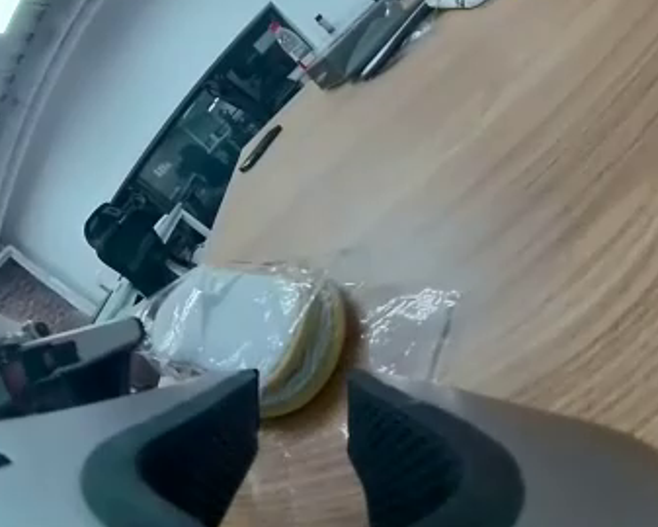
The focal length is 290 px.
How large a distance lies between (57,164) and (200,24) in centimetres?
228.8

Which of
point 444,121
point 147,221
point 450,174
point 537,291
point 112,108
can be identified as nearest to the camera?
point 537,291

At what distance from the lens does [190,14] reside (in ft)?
6.471

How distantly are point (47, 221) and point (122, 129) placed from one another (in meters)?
1.749

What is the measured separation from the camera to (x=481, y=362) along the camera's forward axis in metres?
0.105

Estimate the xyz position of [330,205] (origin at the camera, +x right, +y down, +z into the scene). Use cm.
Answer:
(0.2, -5.2, 26.4)

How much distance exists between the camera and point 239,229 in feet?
1.433

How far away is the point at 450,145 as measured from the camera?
19.0cm

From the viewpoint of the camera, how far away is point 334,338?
14.4cm

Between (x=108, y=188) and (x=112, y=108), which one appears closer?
(x=112, y=108)

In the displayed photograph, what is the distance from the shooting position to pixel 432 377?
115 mm

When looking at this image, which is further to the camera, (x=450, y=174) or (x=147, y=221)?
(x=147, y=221)

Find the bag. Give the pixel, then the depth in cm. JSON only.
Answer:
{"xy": [405, 321], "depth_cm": 14.0}

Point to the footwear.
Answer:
[243,321]

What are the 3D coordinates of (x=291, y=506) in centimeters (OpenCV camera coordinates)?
(-1.4, 11.3, 11.7)

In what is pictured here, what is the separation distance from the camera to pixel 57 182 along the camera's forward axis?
256.5 centimetres

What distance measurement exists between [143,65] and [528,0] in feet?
10.541

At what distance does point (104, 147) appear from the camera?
250.2cm

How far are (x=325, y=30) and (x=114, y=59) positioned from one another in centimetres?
209.6
